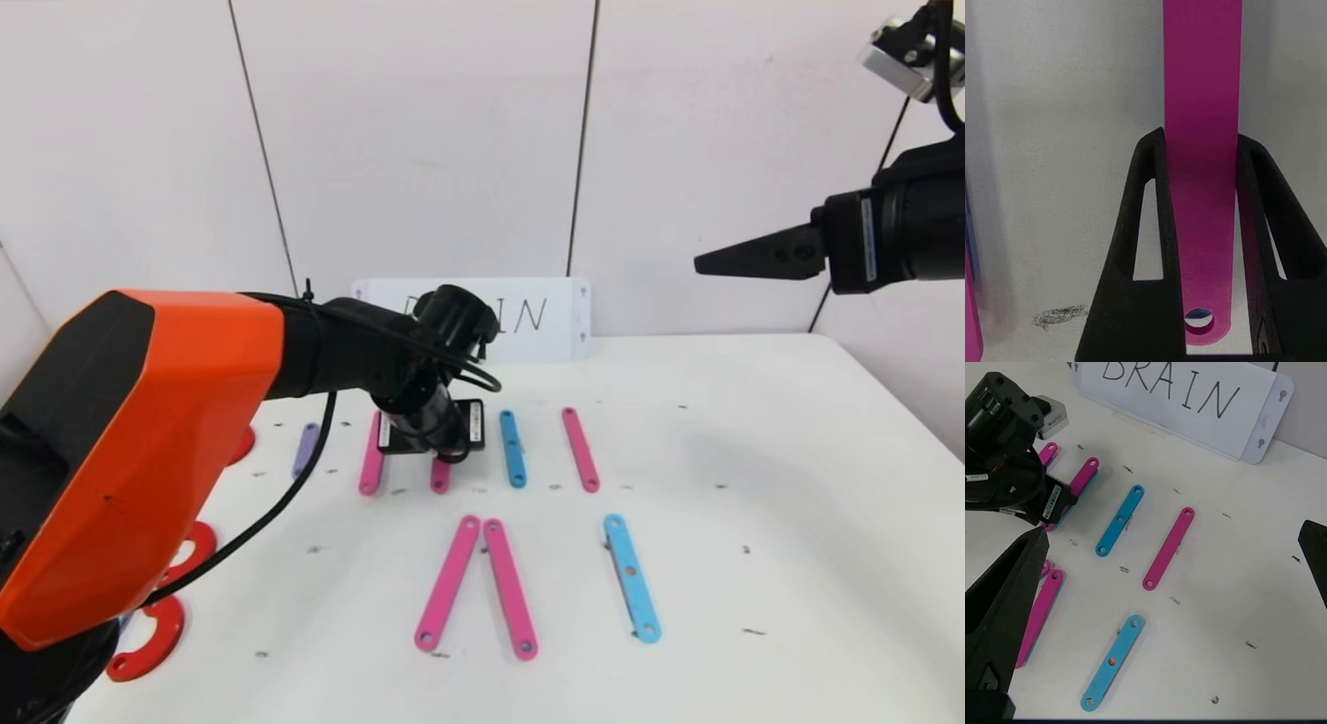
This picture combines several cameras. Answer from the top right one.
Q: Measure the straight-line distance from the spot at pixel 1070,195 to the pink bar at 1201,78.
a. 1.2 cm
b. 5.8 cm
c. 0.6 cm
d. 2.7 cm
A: b. 5.8 cm
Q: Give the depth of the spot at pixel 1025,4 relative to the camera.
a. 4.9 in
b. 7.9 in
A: a. 4.9 in
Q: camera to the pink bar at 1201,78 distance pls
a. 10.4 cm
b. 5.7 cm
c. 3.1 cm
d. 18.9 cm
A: a. 10.4 cm
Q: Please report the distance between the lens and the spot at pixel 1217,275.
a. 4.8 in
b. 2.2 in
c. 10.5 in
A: a. 4.8 in
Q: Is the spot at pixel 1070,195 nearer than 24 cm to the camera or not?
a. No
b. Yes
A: b. Yes
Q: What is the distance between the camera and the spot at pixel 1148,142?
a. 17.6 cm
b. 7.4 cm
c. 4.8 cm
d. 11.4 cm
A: d. 11.4 cm
